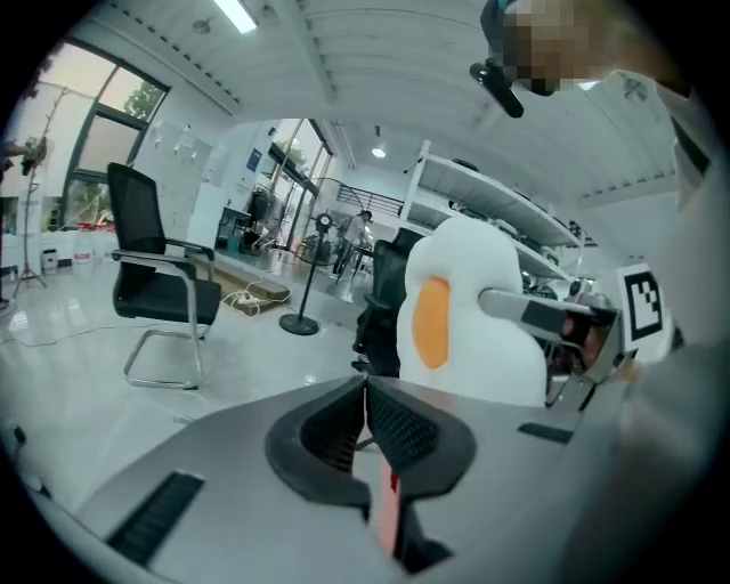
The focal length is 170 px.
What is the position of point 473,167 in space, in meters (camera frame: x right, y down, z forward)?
(1.081, -1.230, 1.326)

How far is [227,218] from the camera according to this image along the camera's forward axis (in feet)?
9.17

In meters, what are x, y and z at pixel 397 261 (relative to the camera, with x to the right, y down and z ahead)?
(0.220, -0.197, 1.150)

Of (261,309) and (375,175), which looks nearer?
(261,309)

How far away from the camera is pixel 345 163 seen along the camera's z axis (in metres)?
7.24

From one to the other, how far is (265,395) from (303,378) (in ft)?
0.98

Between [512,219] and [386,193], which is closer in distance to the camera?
[512,219]

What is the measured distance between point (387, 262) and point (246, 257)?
2964 mm

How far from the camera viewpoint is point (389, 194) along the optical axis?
7.27 meters

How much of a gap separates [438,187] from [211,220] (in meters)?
3.43

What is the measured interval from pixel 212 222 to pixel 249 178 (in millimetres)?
1576

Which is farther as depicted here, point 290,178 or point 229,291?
point 290,178

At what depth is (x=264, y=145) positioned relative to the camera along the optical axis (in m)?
2.96

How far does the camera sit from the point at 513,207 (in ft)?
4.28

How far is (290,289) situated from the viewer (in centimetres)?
220.3

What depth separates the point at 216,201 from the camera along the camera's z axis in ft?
7.07

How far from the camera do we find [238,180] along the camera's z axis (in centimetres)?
278.2

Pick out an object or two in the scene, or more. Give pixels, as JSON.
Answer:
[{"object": "black cantilever chair", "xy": [160, 290]}]
